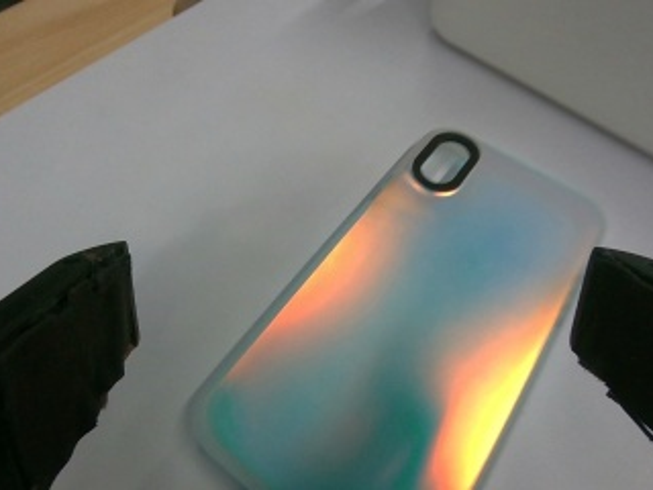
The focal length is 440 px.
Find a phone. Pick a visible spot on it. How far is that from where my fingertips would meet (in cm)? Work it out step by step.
Where the fingertips would meet: pixel (352, 271), depth ≈ 11.2 cm
Phone: pixel (358, 397), depth ≈ 13.2 cm
Ahead = object depth − fingertip depth = 13.2 − 11.2 = 2.0 cm
Right of the fingertips ≈ 0.4 cm
Down from the fingertips ≈ 3.9 cm
Total distance = √(ahead² + right² + down²) = √(2.0² + 0.4² + 3.9²) = 4.4 cm
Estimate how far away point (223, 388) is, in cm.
13.2
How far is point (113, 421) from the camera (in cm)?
12.5
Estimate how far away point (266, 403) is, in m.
0.13
